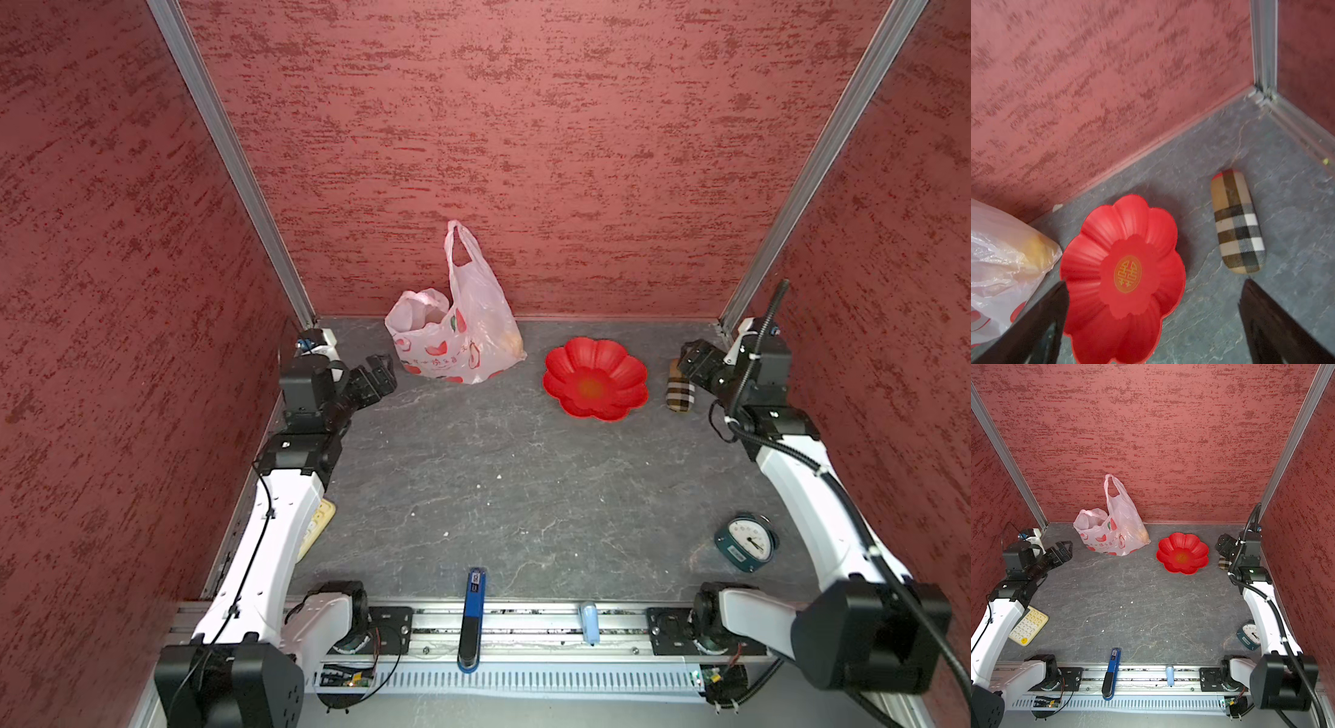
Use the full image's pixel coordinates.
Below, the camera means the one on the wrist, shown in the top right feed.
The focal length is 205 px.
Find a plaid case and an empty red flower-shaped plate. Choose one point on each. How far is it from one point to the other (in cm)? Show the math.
Plaid case: pixel (1238, 221), depth ≈ 31.0 cm
Empty red flower-shaped plate: pixel (1126, 240), depth ≈ 43.1 cm
Offset in the image plane ≈ 19.4 cm
Depth offset = 43.1 - 31.0 = 12.1 cm
Distance = √(offset in the image plane² + depth offset²) = √(19.4² + 12.1²) = 22.9 cm
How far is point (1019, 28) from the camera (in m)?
0.305
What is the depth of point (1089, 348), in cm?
31.6
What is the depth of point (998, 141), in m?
0.419
